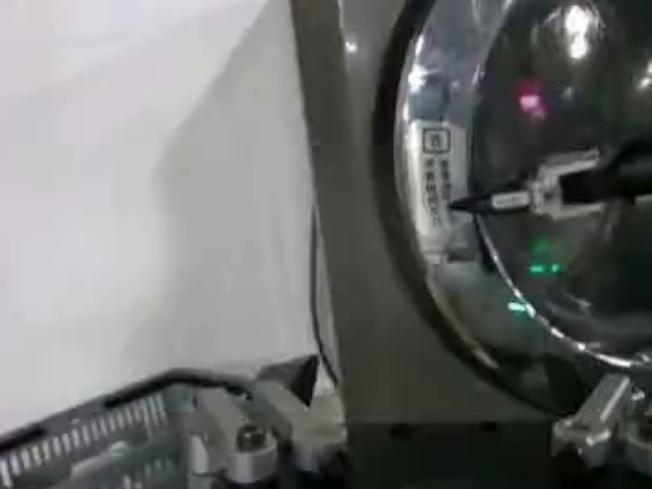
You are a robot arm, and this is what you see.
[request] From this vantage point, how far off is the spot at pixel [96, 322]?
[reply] About 51.7 inches.
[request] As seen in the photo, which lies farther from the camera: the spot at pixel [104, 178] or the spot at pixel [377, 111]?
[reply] The spot at pixel [104, 178].
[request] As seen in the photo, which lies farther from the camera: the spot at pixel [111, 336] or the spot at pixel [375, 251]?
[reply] The spot at pixel [111, 336].
